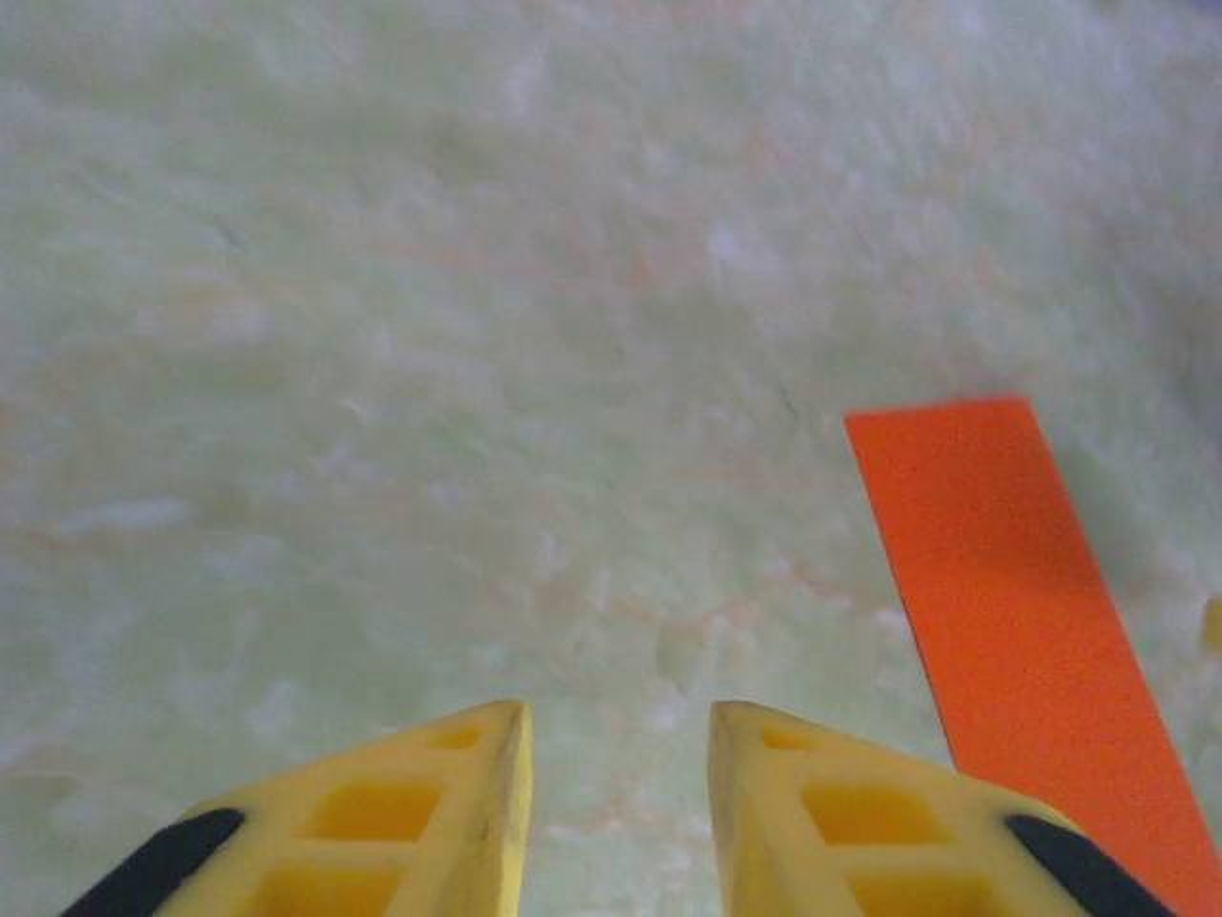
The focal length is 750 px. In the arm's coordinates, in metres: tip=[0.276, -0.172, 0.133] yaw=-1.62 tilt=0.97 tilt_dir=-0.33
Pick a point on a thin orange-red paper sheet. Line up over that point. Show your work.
Thin orange-red paper sheet: pixel (1045, 702)
Spot straight below the gripper: (454, 735)
Error right in the picture: about 0.211 m
Error up in the picture: about 0.017 m
Picture right, in the arm's axes = (cos(yaw), sin(yaw)) = (cos(-1.62), sin(-1.62)) = (-0.049, -0.999)
Picture up, in the arm's axes = (-sin(yaw), cos(yaw)) = (0.999, -0.049)
Move = error right * picture right + error up * picture up = 0.211 * (-0.049, -0.999) + 0.017 * (0.999, -0.049) = (0.007, -0.212) m
New position = tip + move = (0.276, -0.172) + (0.007, -0.212) = (0.283, -0.384) m
Distance to move = sqrt(0.007^2 + (-0.212)^2) = 0.212 m
Lined up before the move (within 0.02 m)? 0.212 >= 0.02, so no
